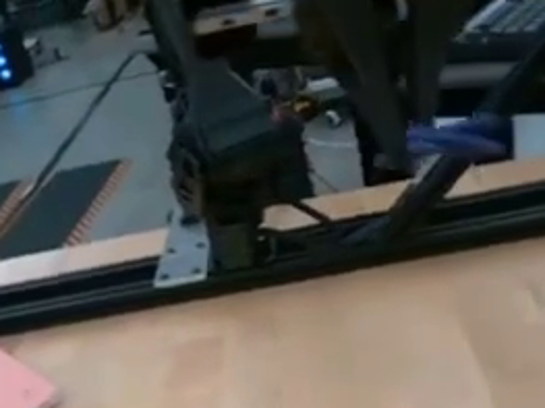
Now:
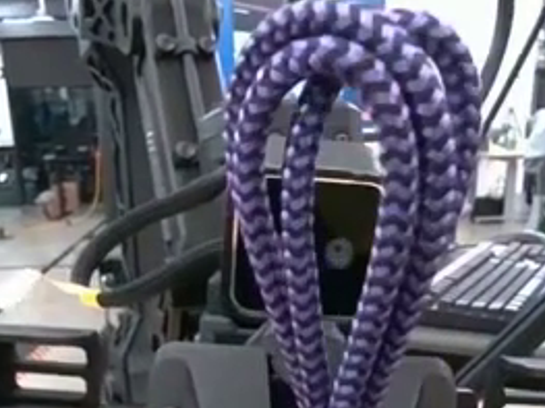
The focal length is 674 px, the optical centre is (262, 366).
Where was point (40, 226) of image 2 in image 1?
[93, 40]
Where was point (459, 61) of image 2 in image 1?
moved
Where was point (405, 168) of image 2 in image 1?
moved
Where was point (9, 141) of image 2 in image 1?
out of view
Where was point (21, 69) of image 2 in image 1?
out of view
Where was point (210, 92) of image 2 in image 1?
out of view
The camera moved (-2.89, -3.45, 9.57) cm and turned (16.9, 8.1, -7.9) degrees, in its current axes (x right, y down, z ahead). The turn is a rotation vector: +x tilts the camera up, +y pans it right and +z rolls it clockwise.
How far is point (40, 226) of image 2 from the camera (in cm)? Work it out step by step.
Same point in image 1: (93, 40)
Lens distortion: small
Without the rotation = (93, 40) rotated by (-16.9, -8.1, 7.9) degrees = (40, 228)
Parallax in y = 228 - 226 = 2 px, too small to triangulate
Depth ~ 603.6 cm
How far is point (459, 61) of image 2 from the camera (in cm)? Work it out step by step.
Same point in image 1: it moved, so can't triangulate
Depth ~ 7.2 cm
